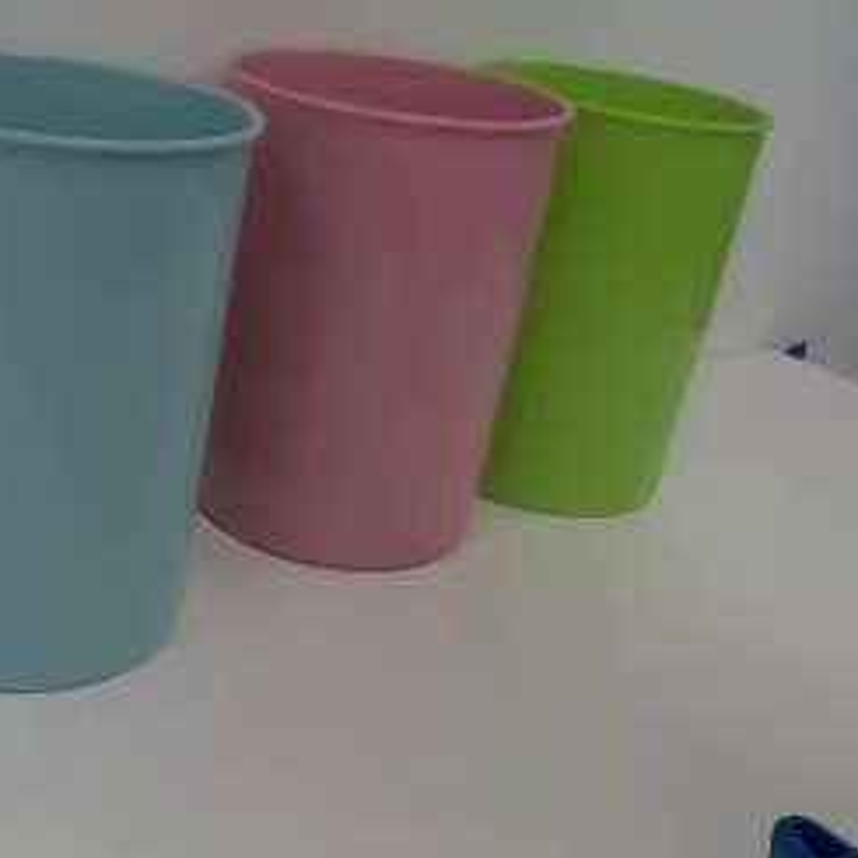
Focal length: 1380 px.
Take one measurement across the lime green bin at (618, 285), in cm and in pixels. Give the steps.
Real size ≈ 25.9 cm
Edges: (625, 75), (625, 513)
Size in pixels = 513 - 75 = 438 px
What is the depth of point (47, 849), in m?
0.469
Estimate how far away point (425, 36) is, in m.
0.749
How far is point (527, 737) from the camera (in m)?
0.567
